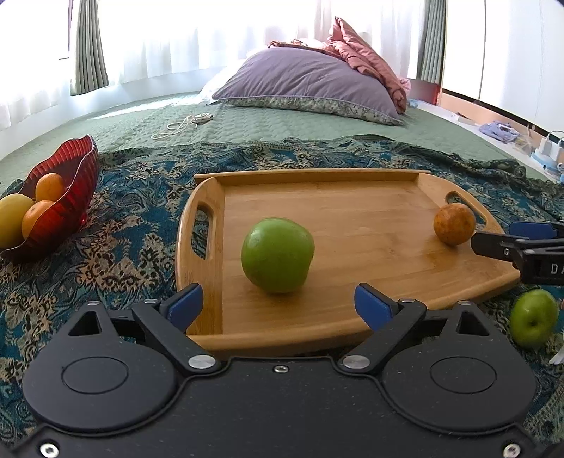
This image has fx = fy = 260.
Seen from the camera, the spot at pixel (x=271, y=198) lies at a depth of 32.8cm.
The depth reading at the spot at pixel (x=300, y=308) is 19.7cm.
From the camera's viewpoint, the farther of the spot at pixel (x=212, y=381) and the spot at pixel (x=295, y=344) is the spot at pixel (x=295, y=344).
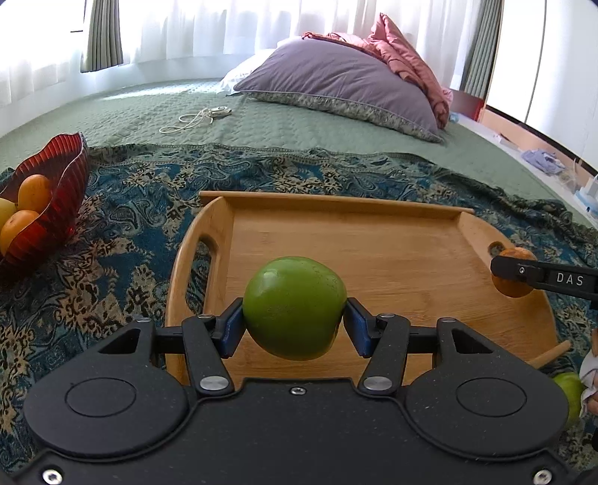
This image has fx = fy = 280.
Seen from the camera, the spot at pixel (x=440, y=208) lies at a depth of 34.2cm.
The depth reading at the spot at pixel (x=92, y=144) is 48.5cm.
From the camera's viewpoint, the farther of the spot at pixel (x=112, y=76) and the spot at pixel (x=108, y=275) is the spot at pixel (x=112, y=76).
